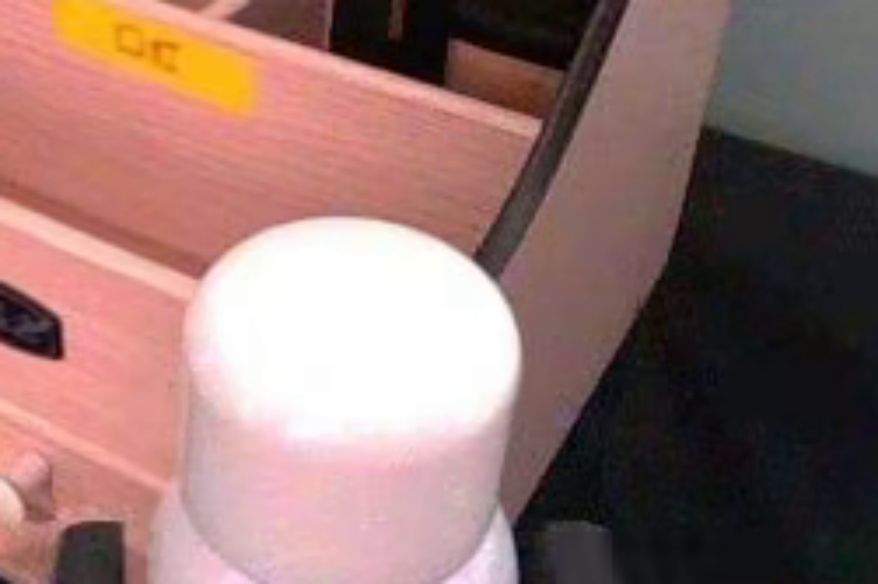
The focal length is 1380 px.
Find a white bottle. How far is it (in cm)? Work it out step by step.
Pixel: (334, 557)
Edges: (152, 545), (512, 551)
Size in pixels = sqrt((512 - 152)^2 + (551 - 545)^2) = 360 px
True size ≈ 4.0 cm
Depth = focal length * true size / size in pixels = 1380 * 4.0 / 360 = 15.3 cm
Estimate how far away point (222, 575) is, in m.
0.154
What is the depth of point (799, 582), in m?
0.291
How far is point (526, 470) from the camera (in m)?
0.297
